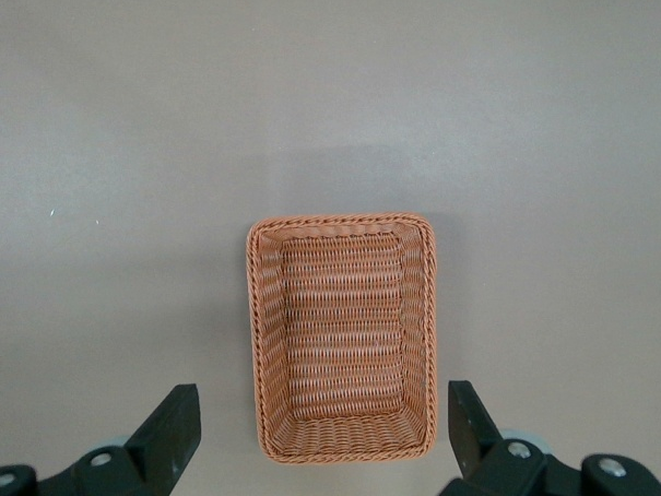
1. Is the fingertip distance to the basket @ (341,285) shorter than 0.22 m?
no
